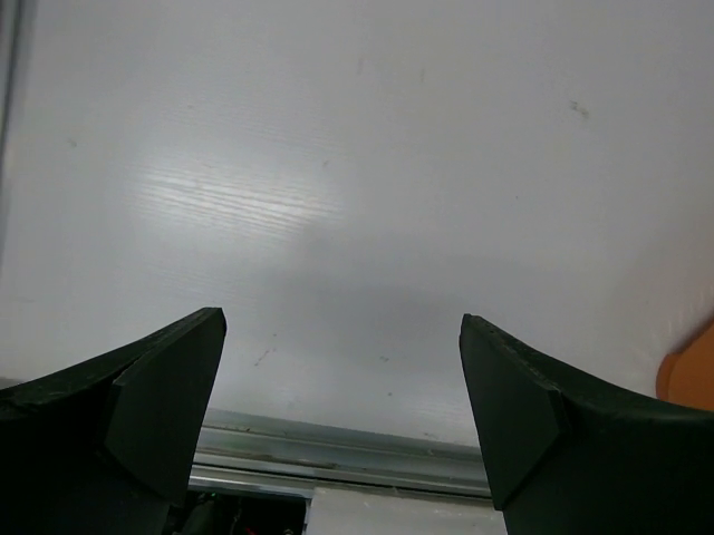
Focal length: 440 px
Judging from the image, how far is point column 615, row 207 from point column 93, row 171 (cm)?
54.3 cm.
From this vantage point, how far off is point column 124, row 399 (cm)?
8.7 cm.
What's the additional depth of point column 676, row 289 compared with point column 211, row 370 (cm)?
35.5 cm.
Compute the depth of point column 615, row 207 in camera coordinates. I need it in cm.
47.9 cm.
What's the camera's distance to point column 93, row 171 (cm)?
41.9 cm.
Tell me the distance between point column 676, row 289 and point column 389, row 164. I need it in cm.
35.9 cm.
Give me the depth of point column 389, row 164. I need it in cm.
44.8 cm.
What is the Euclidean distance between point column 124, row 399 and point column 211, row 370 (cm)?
5.3 cm.
